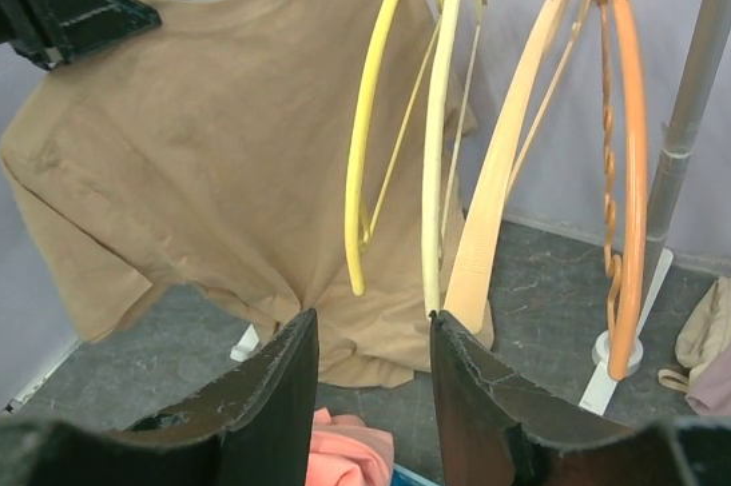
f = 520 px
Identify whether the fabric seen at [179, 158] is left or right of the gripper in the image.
Left

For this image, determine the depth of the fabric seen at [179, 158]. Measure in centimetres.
47.0 cm

